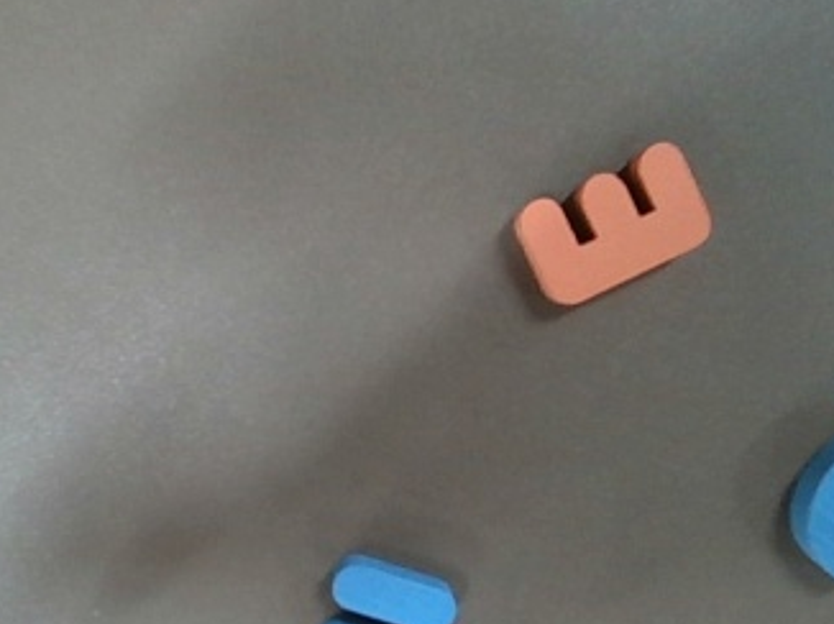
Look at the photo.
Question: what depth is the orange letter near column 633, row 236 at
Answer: 18 cm from the camera.

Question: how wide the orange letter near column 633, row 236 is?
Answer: Close to 2 cm.

